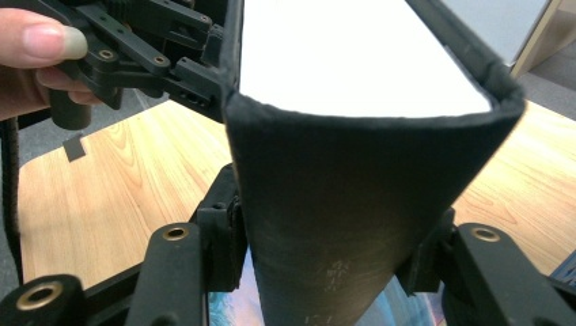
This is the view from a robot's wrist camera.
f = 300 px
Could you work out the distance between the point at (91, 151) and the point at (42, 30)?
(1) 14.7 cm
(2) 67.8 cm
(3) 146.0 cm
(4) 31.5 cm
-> (4) 31.5 cm
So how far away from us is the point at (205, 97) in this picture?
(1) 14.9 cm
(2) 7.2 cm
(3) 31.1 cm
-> (1) 14.9 cm
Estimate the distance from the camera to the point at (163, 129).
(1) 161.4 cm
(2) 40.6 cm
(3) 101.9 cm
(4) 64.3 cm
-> (2) 40.6 cm
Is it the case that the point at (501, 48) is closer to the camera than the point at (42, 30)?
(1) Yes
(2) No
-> (2) No
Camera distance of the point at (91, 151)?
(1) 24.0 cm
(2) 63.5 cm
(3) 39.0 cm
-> (3) 39.0 cm
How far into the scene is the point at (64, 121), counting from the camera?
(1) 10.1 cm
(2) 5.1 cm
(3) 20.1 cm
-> (3) 20.1 cm
